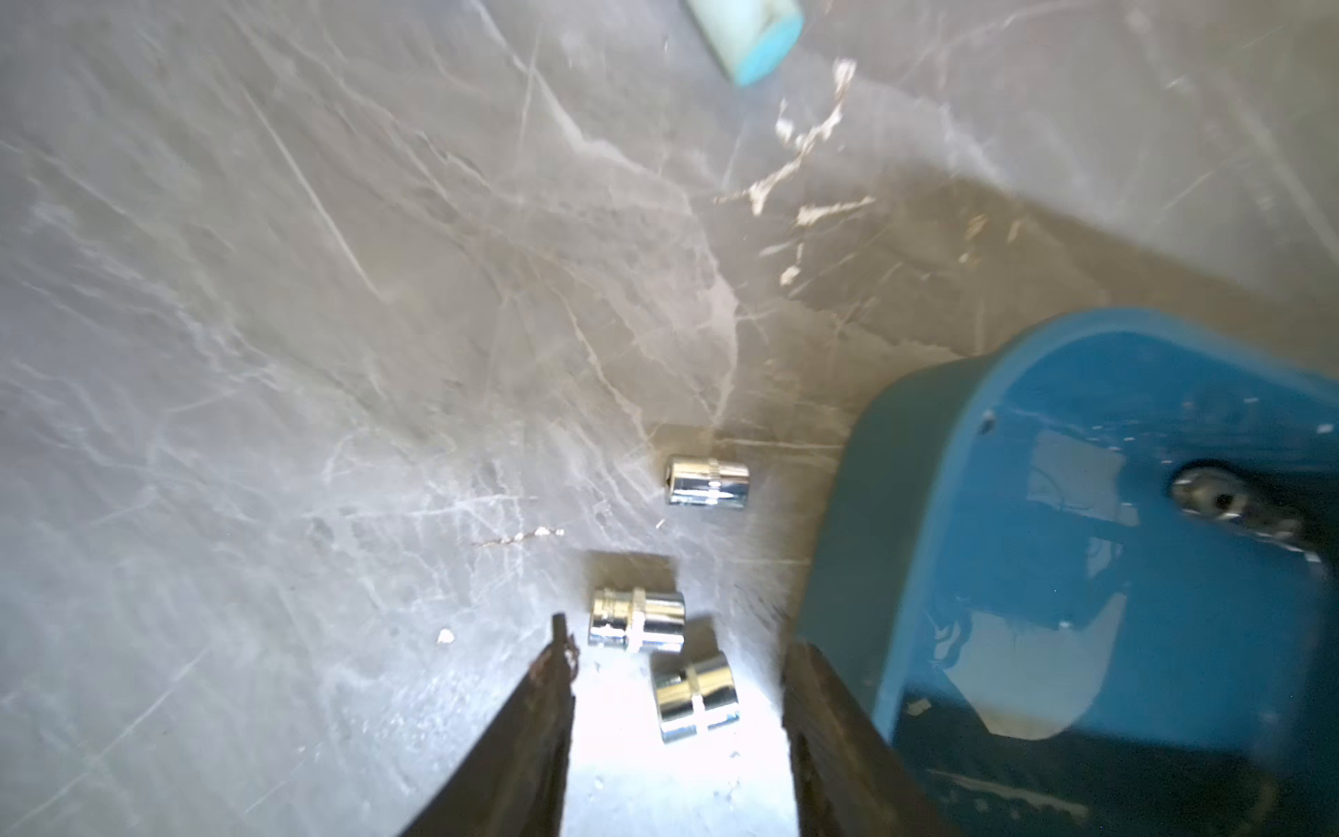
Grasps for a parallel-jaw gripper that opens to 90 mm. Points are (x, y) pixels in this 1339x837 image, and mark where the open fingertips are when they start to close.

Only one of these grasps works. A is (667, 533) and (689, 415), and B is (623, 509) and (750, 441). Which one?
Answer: A

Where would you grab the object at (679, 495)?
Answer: [[665, 556], [725, 397]]

